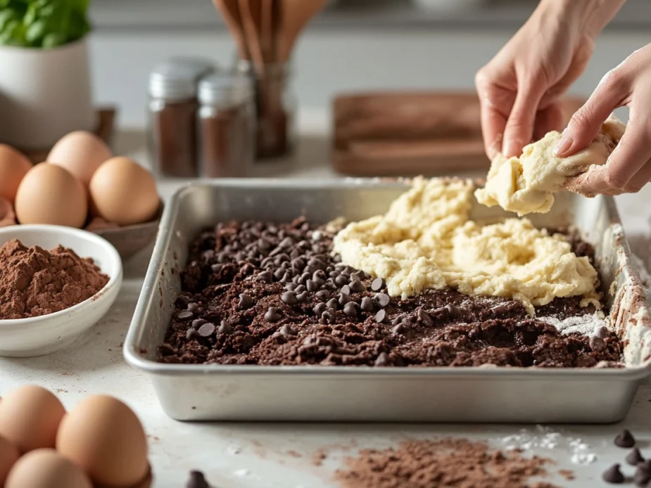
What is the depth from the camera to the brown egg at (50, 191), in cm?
82.0
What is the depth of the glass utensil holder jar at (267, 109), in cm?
104.6
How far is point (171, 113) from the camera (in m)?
0.983
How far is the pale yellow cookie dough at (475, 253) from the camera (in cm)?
81.6
